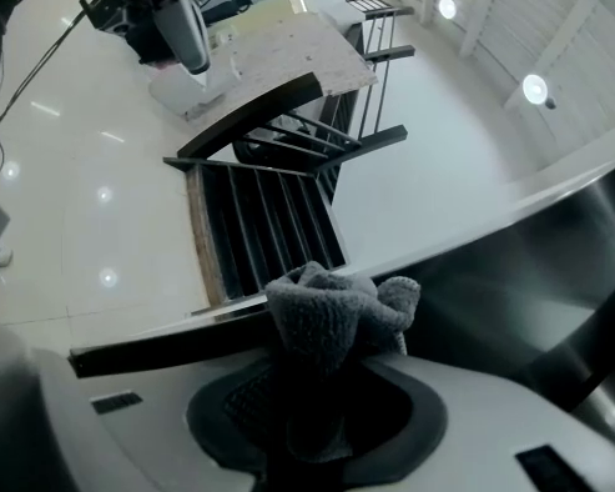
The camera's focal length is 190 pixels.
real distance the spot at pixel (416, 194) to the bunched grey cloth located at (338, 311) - 10.9ft
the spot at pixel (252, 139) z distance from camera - 4.8ft
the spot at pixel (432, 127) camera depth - 8.7ft
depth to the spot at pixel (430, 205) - 8.7ft
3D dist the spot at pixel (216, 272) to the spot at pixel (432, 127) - 13.1ft
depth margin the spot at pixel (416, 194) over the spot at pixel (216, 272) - 4.9ft
